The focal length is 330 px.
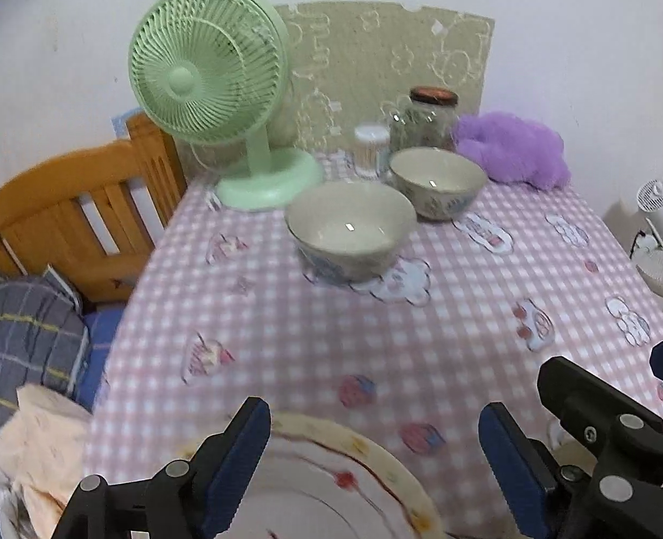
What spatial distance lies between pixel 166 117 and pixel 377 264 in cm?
30.7

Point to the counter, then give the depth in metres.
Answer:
(449, 316), 0.311 metres

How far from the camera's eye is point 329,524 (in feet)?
0.543

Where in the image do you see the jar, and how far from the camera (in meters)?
[428, 117], 0.435 meters

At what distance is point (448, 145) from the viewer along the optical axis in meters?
0.471

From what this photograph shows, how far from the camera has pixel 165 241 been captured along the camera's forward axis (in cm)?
42.9

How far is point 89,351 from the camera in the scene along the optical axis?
0.649m

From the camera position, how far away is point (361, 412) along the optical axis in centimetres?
24.8

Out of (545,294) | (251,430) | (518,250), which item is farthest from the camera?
(518,250)

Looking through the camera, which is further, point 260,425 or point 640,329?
point 640,329

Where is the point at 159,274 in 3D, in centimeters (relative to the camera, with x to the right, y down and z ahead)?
(-21.9, 0.0, 38.2)

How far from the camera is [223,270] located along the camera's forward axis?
1.235ft

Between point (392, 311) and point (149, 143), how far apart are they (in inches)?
20.41

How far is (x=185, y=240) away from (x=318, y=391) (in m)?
0.288

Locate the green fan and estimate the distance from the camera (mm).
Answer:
(214, 83), 295 mm

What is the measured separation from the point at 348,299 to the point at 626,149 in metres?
0.747

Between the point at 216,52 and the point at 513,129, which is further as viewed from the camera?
the point at 513,129

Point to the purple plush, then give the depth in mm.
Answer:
(516, 145), 461 mm

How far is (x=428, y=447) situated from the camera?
0.727ft

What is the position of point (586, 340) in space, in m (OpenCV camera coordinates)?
(0.274, 0.069, 0.274)

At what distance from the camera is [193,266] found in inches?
15.24
